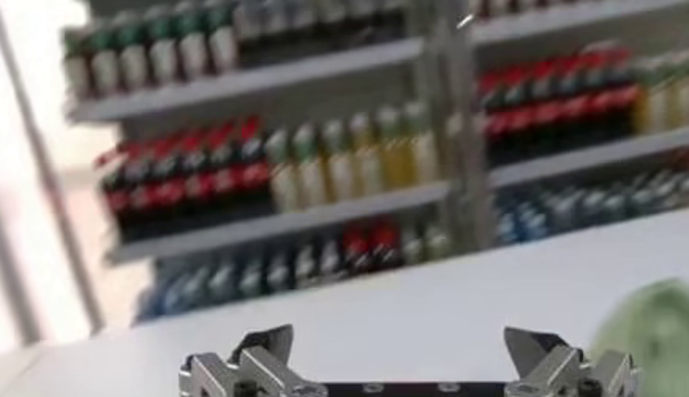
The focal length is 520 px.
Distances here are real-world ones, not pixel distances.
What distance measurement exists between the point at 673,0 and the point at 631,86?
0.23 meters

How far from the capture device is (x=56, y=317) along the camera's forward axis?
201.3 cm

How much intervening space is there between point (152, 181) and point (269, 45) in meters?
0.44

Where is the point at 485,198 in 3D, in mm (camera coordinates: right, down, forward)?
(334, 1, 1214)

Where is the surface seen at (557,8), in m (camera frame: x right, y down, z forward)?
(0.529, -0.470, 1.276)

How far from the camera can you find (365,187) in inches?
52.19

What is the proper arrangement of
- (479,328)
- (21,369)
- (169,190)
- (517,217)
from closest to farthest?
(479,328) → (21,369) → (169,190) → (517,217)

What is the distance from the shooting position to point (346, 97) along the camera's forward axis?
1586mm

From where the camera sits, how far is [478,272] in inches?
22.60

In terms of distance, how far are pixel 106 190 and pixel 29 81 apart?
769 millimetres

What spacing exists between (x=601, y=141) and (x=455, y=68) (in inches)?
18.69

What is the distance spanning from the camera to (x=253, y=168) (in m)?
1.30

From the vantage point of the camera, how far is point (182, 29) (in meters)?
1.26

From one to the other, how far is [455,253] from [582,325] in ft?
3.10

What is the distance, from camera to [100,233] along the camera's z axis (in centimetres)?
188.7

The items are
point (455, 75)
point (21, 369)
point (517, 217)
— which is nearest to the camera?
point (21, 369)

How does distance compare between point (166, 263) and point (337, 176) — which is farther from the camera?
point (166, 263)

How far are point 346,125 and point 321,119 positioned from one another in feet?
0.82

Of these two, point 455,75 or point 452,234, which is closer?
point 455,75

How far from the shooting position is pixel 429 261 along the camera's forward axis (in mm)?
1371

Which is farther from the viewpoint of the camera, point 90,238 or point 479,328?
point 90,238

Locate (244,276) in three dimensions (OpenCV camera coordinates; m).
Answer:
(-0.269, 0.209, 1.416)

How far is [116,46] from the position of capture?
1.28 metres
